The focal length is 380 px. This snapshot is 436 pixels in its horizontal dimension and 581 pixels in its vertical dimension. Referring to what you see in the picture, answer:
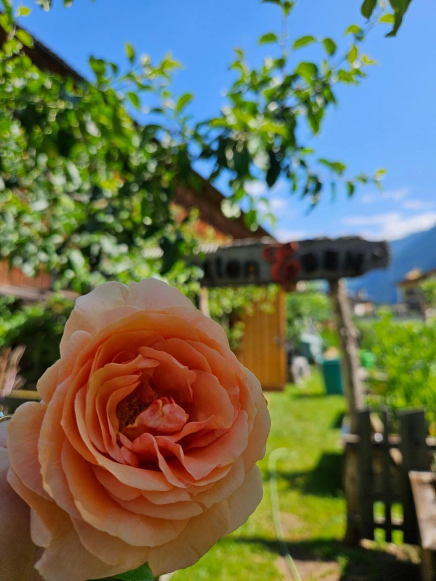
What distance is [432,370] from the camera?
437 centimetres

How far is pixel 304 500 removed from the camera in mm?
4629

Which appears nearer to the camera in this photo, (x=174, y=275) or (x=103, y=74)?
(x=103, y=74)

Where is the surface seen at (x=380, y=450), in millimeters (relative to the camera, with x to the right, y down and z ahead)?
(1624, 1598, 3830)

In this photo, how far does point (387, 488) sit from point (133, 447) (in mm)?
4098

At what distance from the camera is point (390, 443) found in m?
3.77

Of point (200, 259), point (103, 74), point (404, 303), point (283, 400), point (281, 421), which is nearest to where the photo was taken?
point (103, 74)

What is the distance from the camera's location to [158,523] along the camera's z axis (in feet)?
0.98

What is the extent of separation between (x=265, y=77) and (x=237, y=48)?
0.69 ft

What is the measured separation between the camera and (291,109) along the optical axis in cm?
174

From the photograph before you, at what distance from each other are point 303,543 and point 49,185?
3.92m

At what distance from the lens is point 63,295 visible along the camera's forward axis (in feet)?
21.5

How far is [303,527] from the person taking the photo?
4023 millimetres

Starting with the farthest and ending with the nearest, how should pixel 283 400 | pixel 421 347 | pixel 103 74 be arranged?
1. pixel 283 400
2. pixel 421 347
3. pixel 103 74

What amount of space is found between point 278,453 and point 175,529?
6.35m

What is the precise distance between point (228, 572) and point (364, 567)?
3.92 ft

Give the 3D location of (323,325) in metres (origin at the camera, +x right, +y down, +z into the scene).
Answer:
(6.20, 2.04, 22.56)

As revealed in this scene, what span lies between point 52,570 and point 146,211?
5.30 ft

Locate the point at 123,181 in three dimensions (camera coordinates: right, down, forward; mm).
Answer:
(-751, -866, 3037)

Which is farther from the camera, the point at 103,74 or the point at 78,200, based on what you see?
the point at 78,200

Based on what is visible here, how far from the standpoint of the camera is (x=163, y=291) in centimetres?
40

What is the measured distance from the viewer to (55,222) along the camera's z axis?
2389 mm

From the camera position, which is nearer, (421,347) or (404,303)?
(421,347)
